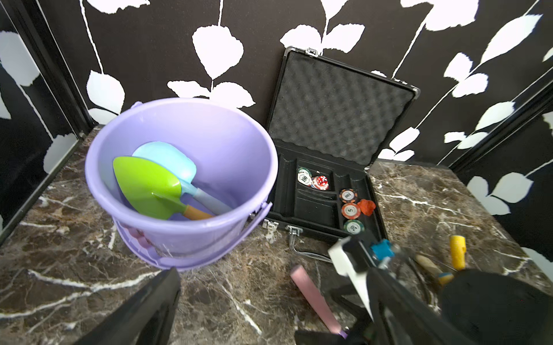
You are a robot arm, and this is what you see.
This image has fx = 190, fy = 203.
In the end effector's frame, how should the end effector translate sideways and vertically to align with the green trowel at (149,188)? left 16.9 cm, then down 5.8 cm
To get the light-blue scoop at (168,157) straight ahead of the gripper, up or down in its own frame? down
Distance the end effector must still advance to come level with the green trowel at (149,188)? about 16.6 cm
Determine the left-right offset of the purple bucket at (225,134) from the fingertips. left 7.9 cm
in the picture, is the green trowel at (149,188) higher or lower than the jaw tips higher
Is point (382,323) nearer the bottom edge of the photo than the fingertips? yes
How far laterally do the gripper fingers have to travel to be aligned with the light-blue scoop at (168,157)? left 15.6 cm
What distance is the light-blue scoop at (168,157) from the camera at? about 29.2 cm
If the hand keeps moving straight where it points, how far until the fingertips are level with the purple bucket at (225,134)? about 25.5 cm
